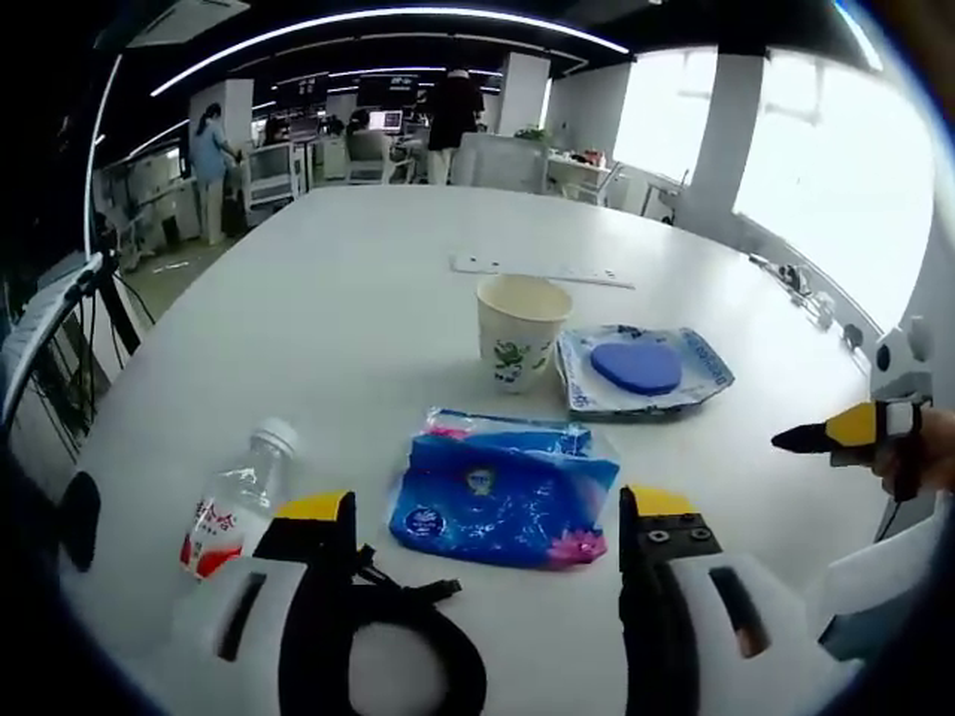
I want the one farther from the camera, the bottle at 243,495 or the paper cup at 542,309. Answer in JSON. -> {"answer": "paper cup"}
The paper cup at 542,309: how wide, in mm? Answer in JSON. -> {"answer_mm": 57}
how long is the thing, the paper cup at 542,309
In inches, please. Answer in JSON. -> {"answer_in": 3.6}
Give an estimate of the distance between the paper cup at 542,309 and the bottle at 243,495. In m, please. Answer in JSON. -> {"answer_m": 0.245}
